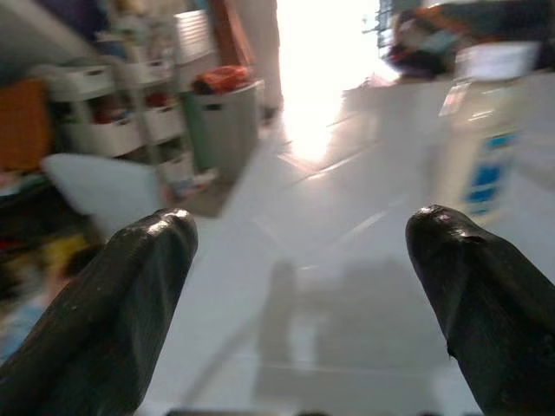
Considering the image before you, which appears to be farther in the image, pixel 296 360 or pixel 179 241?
pixel 296 360

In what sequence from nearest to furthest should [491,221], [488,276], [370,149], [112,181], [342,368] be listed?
[488,276] → [342,368] → [491,221] → [370,149] → [112,181]

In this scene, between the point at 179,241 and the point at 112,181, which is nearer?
the point at 179,241

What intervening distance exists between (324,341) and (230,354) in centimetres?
5.7

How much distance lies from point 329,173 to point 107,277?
371 mm

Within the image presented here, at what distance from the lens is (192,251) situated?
9.6cm

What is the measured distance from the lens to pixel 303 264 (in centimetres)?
27.5

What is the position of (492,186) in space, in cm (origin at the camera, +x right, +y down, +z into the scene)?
(16.9, -1.7, 27.8)

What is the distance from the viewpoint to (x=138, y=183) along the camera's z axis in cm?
85.7

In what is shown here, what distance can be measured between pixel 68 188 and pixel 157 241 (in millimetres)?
1033

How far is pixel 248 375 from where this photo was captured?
0.20 metres

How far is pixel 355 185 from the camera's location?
1.263 ft

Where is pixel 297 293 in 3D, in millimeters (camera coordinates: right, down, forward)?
(12, 61, 248)

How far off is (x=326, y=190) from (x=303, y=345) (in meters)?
0.20

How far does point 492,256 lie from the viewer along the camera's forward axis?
0.07 m

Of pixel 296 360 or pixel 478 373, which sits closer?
pixel 478 373

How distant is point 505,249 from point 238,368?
171 millimetres

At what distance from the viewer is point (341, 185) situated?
391mm

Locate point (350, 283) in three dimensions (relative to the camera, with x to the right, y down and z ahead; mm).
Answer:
(50, 54, 250)

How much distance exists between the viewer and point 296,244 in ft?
0.98

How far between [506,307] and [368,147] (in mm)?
442

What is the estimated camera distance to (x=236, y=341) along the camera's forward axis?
0.22 m

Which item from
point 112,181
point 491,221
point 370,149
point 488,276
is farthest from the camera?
point 112,181
